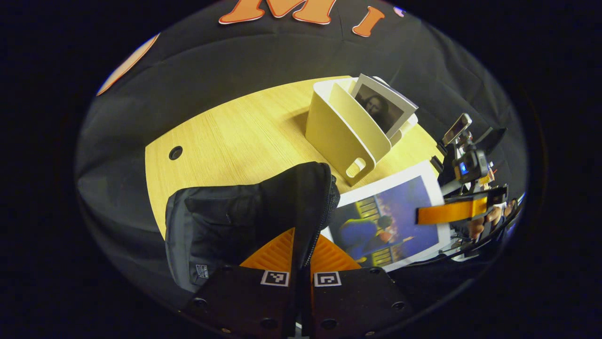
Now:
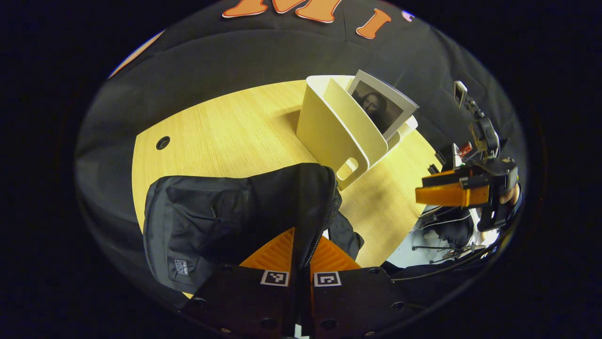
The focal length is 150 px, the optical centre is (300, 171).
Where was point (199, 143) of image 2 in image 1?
[213, 151]
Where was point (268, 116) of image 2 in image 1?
[276, 120]
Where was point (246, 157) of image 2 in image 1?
[261, 162]
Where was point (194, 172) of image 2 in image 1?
[212, 179]
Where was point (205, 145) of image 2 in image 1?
[220, 152]
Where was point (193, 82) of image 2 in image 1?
[198, 91]
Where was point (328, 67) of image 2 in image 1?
[327, 66]
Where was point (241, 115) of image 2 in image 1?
[250, 121]
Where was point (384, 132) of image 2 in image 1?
[386, 131]
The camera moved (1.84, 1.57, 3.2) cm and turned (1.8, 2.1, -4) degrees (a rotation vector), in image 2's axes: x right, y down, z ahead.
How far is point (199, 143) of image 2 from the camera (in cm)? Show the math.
Same point in image 1: (213, 151)
Lens distortion: too large to triangulate
Depth by eye ≈ 34.9 cm
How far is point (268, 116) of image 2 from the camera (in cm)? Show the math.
Same point in image 1: (276, 120)
Lens distortion: too large to triangulate
Depth by eye ≈ 43.5 cm
